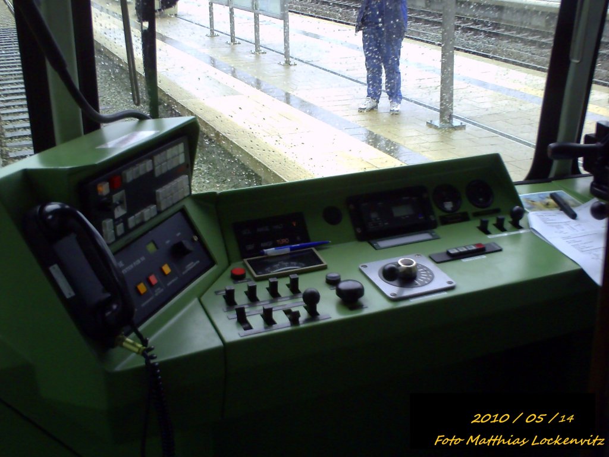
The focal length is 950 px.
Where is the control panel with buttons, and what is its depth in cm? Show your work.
Pixel: (162, 263)
Edge pixels: (134, 320), (191, 225)
Apparent size = sqrt((191 - 134)^2 + (320 - 225)^2) = 111 px
True size ≈ 19.2 cm
Depth = focal length * true size / apparent size = 950 * 19.2 / 111 = 164.3 cm
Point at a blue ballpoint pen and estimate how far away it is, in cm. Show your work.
Pixel: (291, 248)
Edge pixels: (261, 253), (329, 241)
Apparent size = sqrt((329 - 261)^2 + (253 - 241)^2) = 69 px
True size ≈ 12.9 cm
Depth = focal length * true size / apparent size = 950 * 12.9 / 69 = 177.6 cm
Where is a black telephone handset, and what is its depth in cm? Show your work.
Pixel: (81, 269)
Edge pixels: (42, 204), (119, 334)
Apparent size = sqrt((119 - 42)^2 + (334 - 204)^2) = 151 px
True size ≈ 22.9 cm
Depth = focal length * true size / apparent size = 950 * 22.9 / 151 = 144.1 cm
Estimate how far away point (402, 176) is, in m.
1.945
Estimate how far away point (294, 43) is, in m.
2.130
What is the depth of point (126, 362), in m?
1.467
